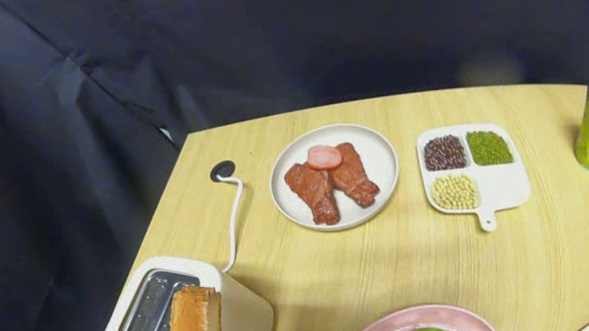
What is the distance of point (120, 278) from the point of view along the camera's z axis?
2.820ft

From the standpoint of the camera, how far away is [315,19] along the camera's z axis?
61.4 centimetres

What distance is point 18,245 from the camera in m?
0.592

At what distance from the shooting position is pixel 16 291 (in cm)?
55.0

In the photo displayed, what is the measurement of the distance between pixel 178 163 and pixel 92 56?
46.6cm

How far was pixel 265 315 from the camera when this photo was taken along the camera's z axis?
0.356 m

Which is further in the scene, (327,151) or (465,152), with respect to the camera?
(327,151)

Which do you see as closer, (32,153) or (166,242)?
(166,242)

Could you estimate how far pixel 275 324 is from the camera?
384 millimetres

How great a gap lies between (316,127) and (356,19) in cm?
26.9

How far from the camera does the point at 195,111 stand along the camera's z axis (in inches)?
38.39

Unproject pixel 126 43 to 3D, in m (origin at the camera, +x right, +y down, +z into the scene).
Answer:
(-0.415, -0.397, 0.752)

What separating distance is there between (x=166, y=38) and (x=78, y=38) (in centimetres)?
27.7

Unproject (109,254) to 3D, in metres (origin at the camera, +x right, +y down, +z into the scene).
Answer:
(-0.551, 0.306, 0.848)

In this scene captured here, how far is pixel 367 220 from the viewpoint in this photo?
0.442 meters

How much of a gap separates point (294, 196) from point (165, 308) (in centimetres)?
29.4

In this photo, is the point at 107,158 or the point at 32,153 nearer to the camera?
the point at 32,153

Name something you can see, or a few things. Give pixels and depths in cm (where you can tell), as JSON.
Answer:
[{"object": "tabletop", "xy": [542, 277]}, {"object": "toaster", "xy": [151, 308], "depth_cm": 28.2}]
